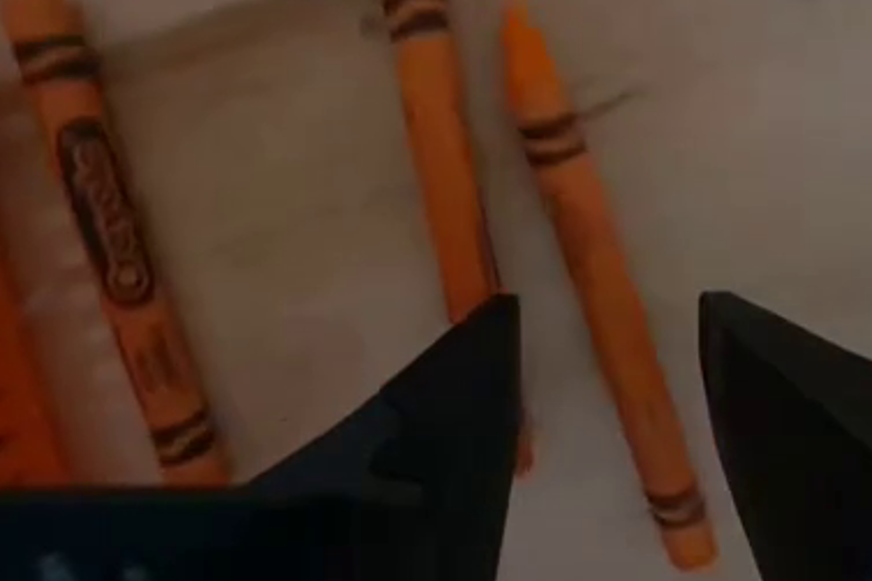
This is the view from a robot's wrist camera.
Report the depth value at the thin orange wax crayon. Report lengths in centimetres. A rough figure will do. Digits only.
=> 11
